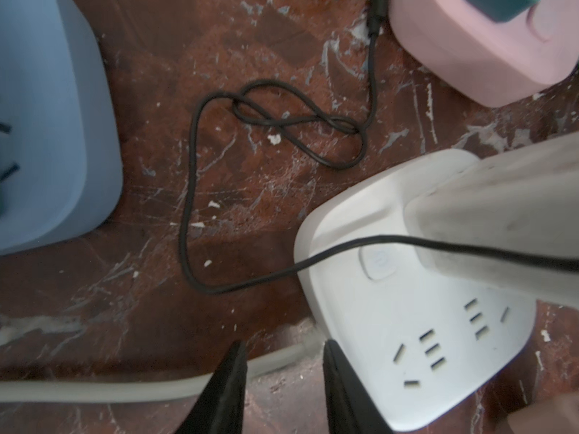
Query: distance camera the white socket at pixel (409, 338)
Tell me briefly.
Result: The white socket at pixel (409, 338) lies at roughly 0.10 m from the camera.
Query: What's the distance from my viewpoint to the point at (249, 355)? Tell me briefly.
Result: From the lens, the point at (249, 355) is about 0.12 m away.
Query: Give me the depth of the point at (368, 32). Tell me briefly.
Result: From where the picture was taken, the point at (368, 32) is about 0.13 m away.
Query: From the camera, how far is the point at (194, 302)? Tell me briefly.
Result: The camera is separated from the point at (194, 302) by 0.11 m.
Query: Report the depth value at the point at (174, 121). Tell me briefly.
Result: In camera coordinates, the point at (174, 121) has a depth of 0.11 m.
